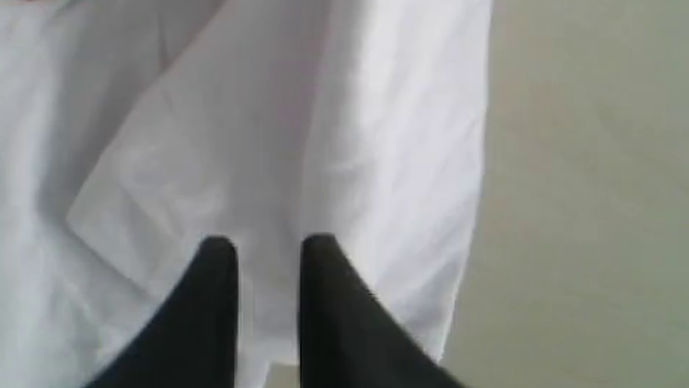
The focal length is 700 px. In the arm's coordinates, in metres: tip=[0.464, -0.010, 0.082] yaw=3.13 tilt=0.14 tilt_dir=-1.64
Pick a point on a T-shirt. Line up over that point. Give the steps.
T-shirt: at (136, 20)
Spot straight below the gripper: (267, 151)
Gap right in the picture ≈ -0.036 m
Gap up in the picture ≈ 0.036 m
Picture right, in the arm's axes = (cos(yaw), sin(yaw)) = (cos(3.13), sin(3.13)) = (-1.000, 0.012)
Picture up, in the arm's axes = (-sin(yaw), cos(yaw)) = (-0.012, -1.000)
Move = gap right × picture right + gap up × picture up = -0.036 × (-1.000, 0.012) + 0.036 × (-0.012, -1.000) = (0.036, -0.036) m
New position = tip + move = (0.464, -0.010) + (0.036, -0.036) = (0.500, -0.046) m
Length of the move = √(0.036² + (-0.036)²) = 0.051 m
Lined up to begin with (within 0.02 m)? 0.051 ≥ 0.02, so no
